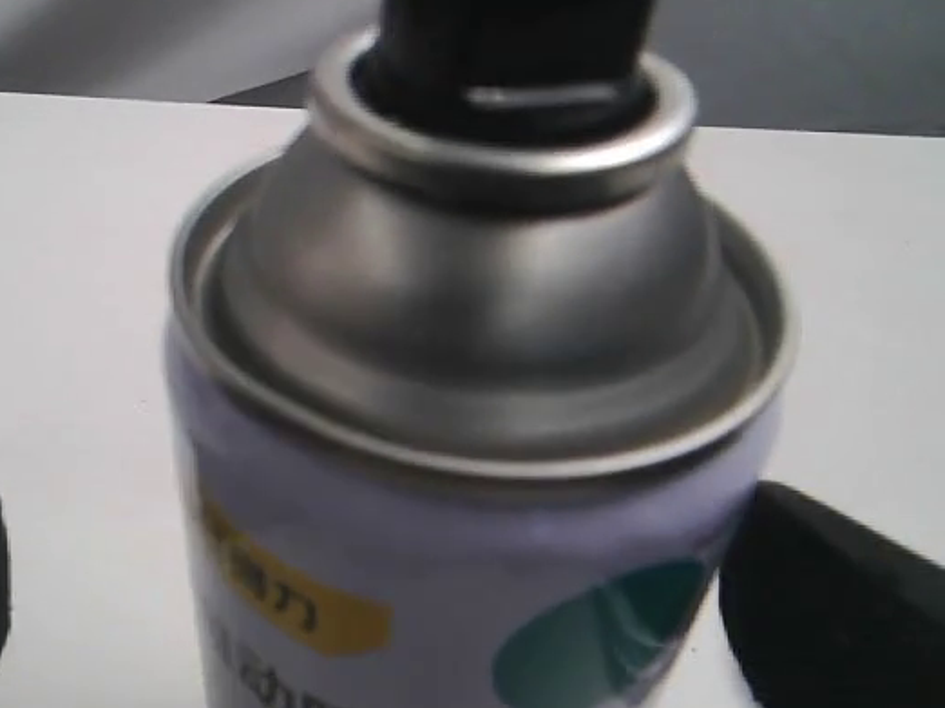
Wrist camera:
If I want the fingers aimed exactly at the spray can, how do I shift them without going forward?
You'd go 0.7 centimetres right and 4.7 centimetres up.

Find the offset of the black nozzle from the fingertip point, expressed in the gripper frame.
0.9 centimetres right, 6.9 centimetres up and 3.0 centimetres back in the hand's frame.

